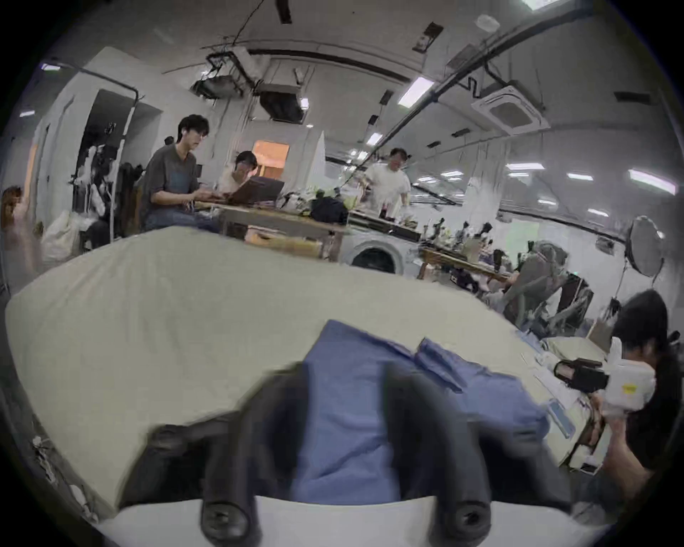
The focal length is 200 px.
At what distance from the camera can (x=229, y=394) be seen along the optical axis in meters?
0.236

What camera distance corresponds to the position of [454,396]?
338 millimetres

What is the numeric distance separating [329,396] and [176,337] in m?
0.299

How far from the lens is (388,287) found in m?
0.933

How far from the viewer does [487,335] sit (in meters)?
0.668

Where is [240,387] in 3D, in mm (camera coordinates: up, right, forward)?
(-174, -156, 256)

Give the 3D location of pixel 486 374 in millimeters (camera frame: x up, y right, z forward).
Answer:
(-271, 389, 416)

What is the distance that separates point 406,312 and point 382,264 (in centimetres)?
85.6

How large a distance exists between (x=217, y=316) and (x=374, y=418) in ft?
1.230

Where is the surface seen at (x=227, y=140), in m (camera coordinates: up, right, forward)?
(3.763, -3.204, 4.292)

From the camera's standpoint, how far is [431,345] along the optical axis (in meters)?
0.467

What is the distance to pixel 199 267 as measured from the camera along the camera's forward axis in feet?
1.881

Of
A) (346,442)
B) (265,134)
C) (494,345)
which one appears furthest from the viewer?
(265,134)

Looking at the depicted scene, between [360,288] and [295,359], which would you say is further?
[360,288]

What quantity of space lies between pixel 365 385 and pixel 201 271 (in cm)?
58.5

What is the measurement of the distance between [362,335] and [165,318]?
44.1 cm

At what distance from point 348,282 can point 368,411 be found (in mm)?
616

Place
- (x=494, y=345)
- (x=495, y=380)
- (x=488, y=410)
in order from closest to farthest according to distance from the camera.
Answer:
(x=488, y=410) → (x=495, y=380) → (x=494, y=345)

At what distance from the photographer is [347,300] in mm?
685

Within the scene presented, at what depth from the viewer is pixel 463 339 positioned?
0.595 metres

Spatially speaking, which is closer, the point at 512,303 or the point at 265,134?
the point at 512,303

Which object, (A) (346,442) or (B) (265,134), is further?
(B) (265,134)

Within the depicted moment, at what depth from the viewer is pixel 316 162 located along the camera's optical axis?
5.940m
